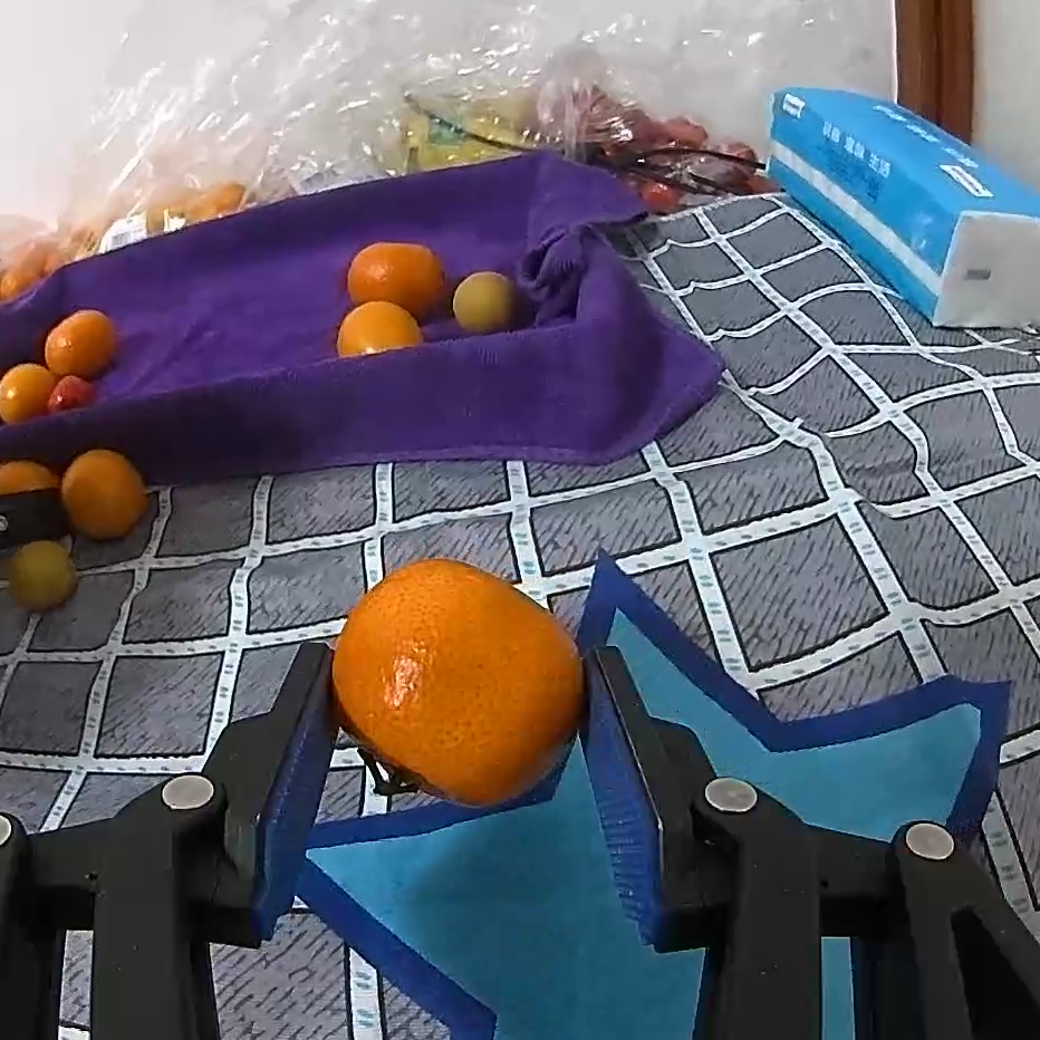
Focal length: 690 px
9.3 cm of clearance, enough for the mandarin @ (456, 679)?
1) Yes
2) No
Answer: 1
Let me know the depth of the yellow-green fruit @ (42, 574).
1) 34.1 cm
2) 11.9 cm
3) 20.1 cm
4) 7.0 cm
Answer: 3
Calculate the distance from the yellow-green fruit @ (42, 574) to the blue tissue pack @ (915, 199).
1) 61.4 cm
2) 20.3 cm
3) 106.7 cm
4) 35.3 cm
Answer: 4
